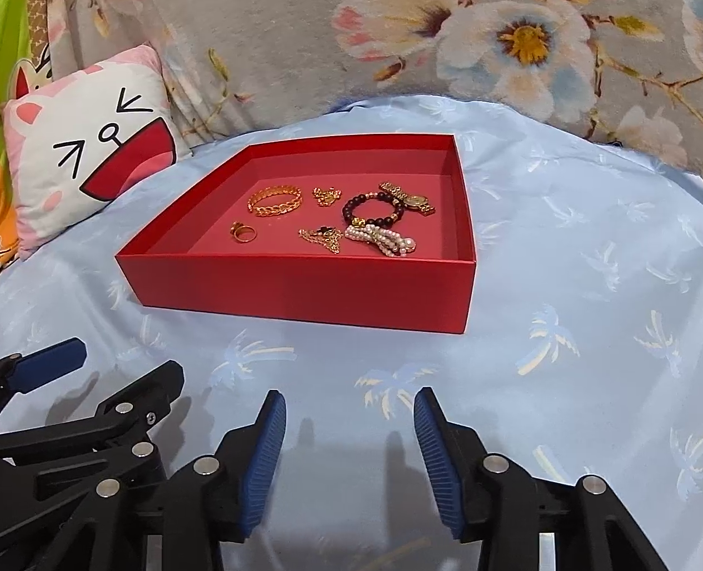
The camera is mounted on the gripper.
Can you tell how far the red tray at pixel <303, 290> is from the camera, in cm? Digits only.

19.2

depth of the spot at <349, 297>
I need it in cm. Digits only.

18.9

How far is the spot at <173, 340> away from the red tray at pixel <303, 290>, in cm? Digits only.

9.9

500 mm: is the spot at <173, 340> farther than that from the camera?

no

